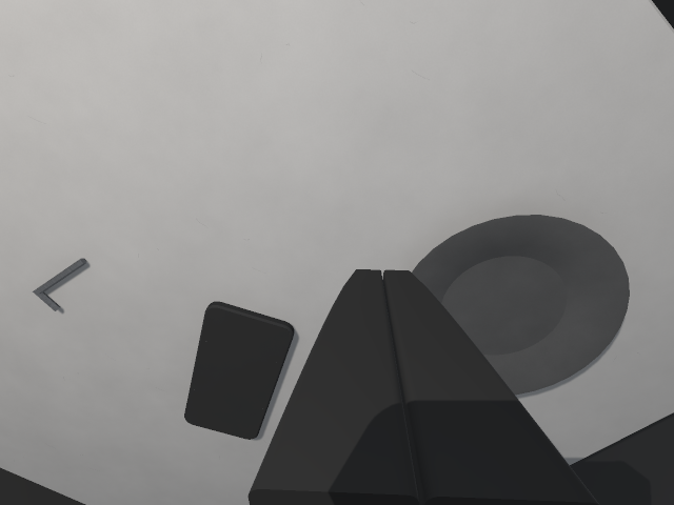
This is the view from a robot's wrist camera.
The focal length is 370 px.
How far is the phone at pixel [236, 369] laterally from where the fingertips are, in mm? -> 108 mm to the left
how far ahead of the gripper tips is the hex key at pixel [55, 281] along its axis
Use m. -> roughly 0.15 m
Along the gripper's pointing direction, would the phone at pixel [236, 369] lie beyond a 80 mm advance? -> yes
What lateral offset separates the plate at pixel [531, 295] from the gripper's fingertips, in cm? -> 13 cm to the right
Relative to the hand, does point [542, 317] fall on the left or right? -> right
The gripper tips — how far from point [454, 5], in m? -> roughly 0.18 m
